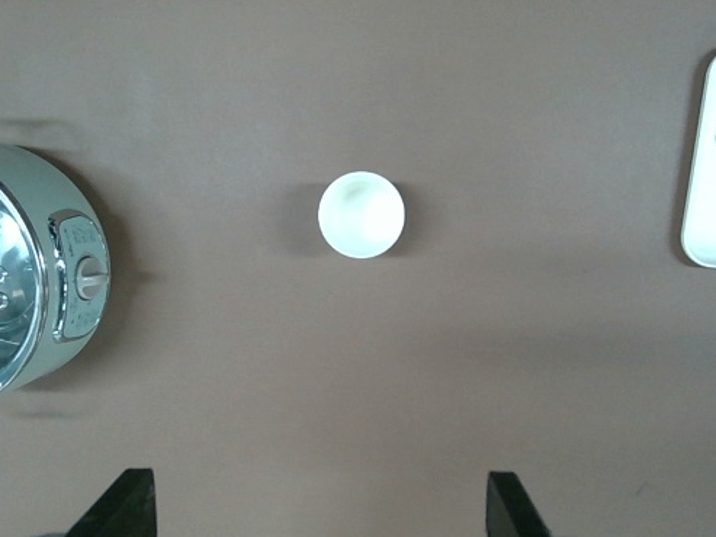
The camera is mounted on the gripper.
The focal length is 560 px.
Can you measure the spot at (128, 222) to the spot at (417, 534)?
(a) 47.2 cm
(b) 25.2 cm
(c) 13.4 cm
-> (a)
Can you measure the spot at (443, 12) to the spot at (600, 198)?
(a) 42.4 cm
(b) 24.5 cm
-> (b)
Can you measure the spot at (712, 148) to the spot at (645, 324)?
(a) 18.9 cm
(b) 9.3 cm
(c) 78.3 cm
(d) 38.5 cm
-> (a)
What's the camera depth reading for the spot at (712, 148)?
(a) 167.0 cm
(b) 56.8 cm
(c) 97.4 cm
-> (b)
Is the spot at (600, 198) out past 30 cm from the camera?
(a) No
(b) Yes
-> (b)
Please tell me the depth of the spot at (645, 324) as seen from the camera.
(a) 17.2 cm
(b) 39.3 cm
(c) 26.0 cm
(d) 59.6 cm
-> (d)
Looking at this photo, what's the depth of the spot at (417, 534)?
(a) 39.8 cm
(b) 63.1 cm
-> (b)
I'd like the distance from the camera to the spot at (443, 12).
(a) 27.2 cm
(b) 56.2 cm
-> (b)
